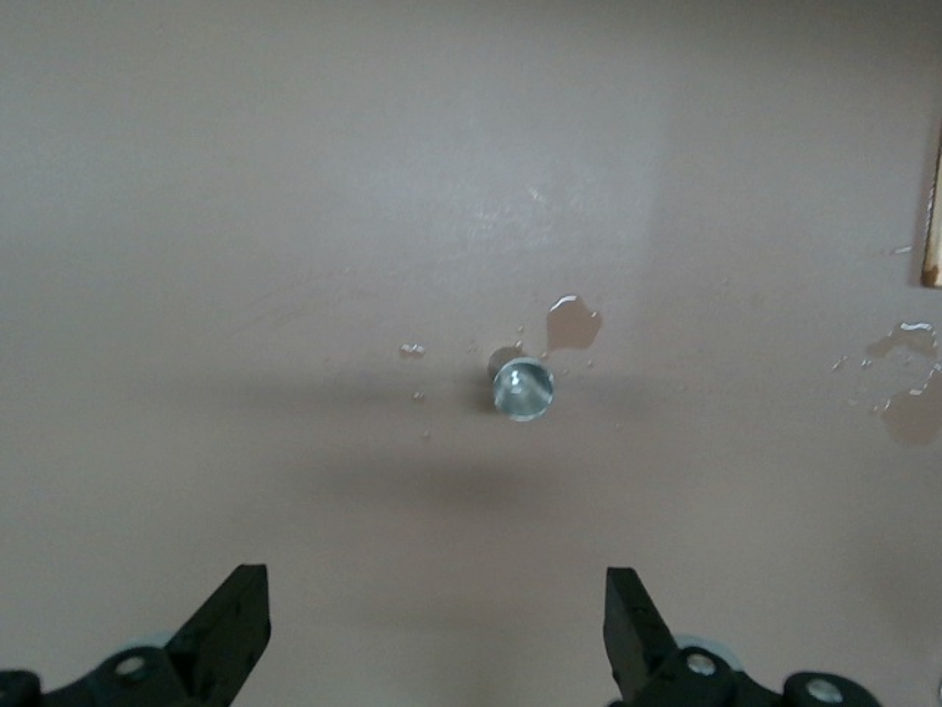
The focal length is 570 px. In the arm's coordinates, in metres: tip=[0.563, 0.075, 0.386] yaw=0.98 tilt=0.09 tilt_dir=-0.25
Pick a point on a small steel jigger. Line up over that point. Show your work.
Small steel jigger: pixel (524, 389)
Going straight down, the gripper lands at: (452, 353)
Offset right in the picture ≈ 0.057 m
Offset up in the picture ≈ -0.011 m
Picture right, in the arm's axes = (cos(yaw), sin(yaw)) = (cos(0.98), sin(0.98)) = (0.557, 0.830)
Picture up, in the arm's axes = (-sin(yaw), cos(yaw)) = (-0.830, 0.557)
Move = offset right * picture right + offset up * picture up = 0.057 * (0.557, 0.830) + (-0.011) * (-0.830, 0.557) = (0.041, 0.041) m
Target = tip + move = (0.563, 0.075) + (0.041, 0.041) = (0.604, 0.116) m
Length of the move = sqrt(0.041^2 + 0.041^2) = 0.058 m
Already lined up (within 0.02 m)? 0.058 >= 0.02, so no
